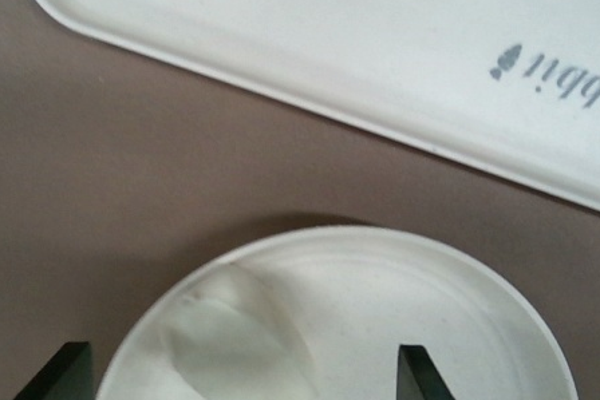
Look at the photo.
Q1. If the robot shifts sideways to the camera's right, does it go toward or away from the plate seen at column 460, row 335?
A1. toward

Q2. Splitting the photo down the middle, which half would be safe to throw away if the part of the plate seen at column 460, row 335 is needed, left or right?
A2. left

